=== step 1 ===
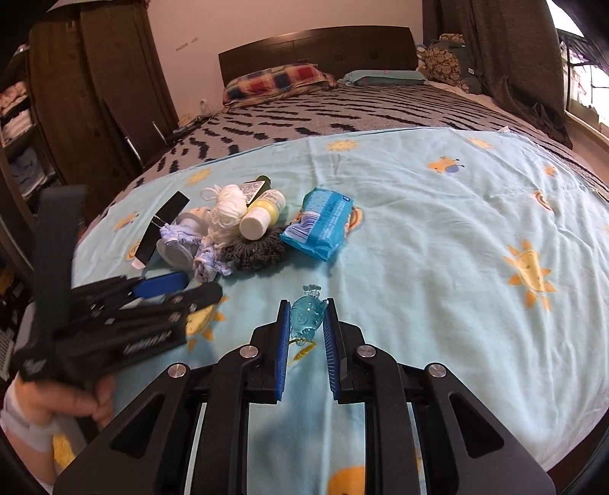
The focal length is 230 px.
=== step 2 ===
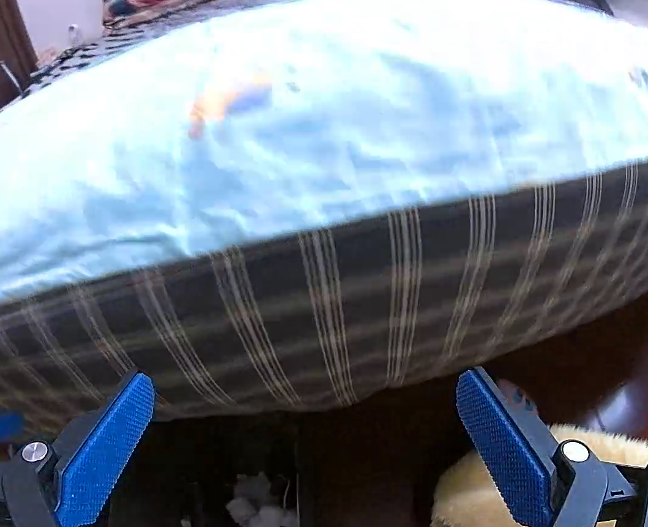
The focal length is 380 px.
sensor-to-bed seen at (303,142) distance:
0.160 meters
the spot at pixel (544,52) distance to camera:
0.181 meters
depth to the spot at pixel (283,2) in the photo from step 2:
0.522 meters
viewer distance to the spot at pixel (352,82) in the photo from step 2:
0.168 meters
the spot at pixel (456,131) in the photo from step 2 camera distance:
0.161 meters
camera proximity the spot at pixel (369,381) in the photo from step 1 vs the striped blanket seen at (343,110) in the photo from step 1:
The spot at pixel (369,381) in the photo from step 1
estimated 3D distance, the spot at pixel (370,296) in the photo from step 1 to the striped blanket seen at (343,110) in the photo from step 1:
0.662 meters
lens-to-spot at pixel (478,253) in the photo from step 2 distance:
0.179 meters
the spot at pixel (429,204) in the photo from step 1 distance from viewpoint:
0.208 meters
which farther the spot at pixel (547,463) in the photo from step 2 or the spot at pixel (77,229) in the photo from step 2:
The spot at pixel (77,229) in the photo from step 2
